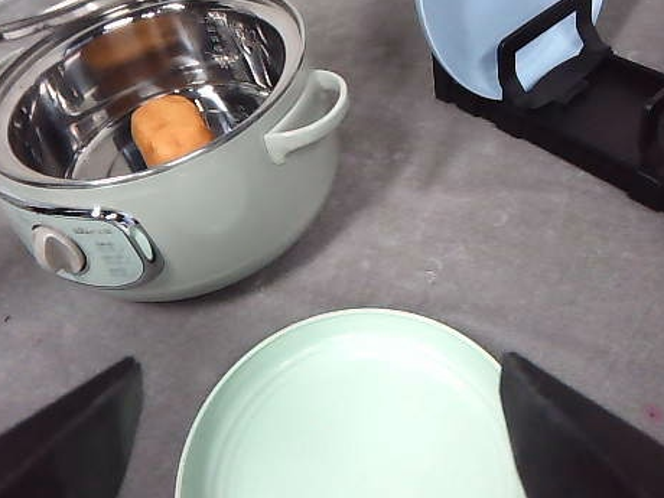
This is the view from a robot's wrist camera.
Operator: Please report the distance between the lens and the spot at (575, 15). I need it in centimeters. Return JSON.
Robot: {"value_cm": 53.7}
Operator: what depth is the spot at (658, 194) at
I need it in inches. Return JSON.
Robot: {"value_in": 17.7}
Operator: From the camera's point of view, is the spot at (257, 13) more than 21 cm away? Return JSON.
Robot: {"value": true}
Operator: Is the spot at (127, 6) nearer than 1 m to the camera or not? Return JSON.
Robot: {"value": true}
